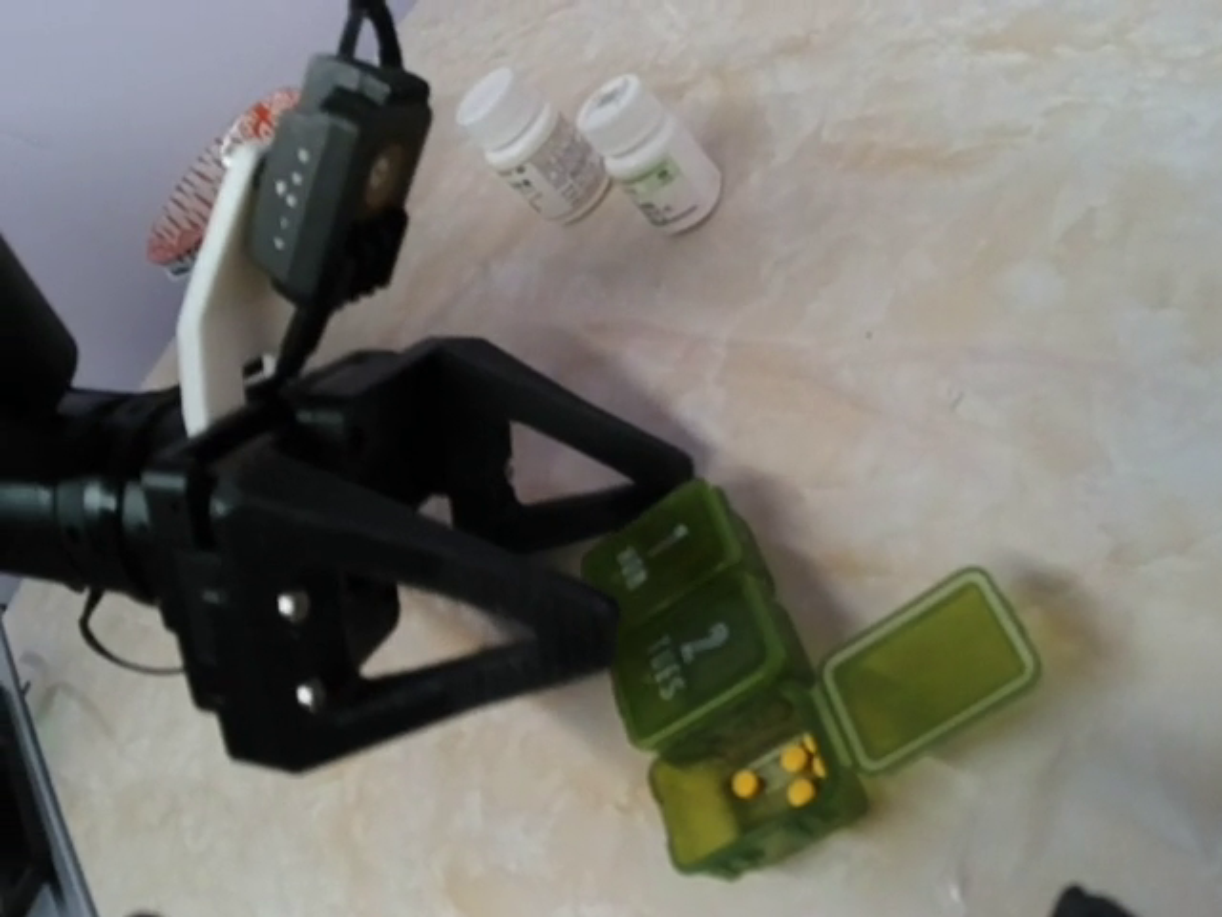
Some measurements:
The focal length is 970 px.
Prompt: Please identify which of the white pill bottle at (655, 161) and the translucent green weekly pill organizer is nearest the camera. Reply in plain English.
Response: The nearer one is the translucent green weekly pill organizer.

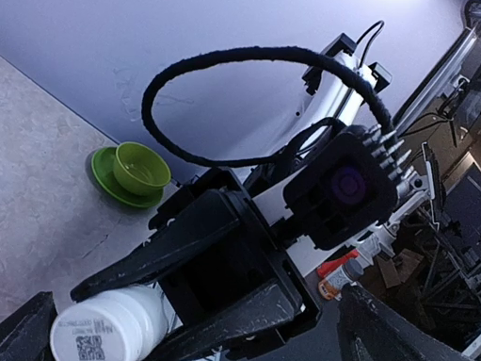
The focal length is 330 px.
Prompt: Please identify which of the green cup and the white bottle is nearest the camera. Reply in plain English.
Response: The nearer one is the white bottle.

